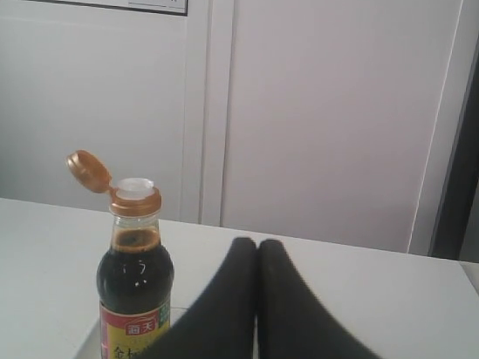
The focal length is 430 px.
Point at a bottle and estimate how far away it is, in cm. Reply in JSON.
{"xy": [134, 288], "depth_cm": 36.2}
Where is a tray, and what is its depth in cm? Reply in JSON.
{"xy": [82, 356], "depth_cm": 48.4}
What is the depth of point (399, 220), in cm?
124.2
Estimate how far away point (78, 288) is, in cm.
60.8
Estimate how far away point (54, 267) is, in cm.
65.4
